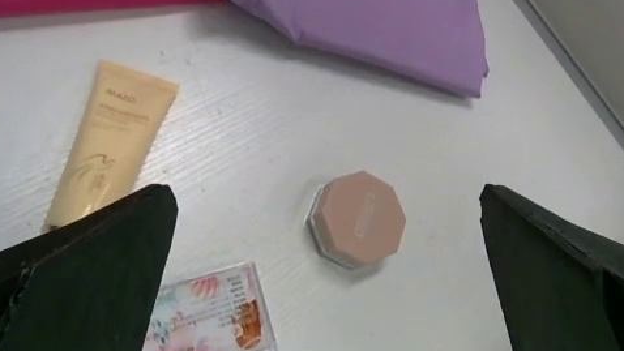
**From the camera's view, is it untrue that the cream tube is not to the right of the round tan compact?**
no

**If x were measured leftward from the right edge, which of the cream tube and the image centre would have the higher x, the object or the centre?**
the object

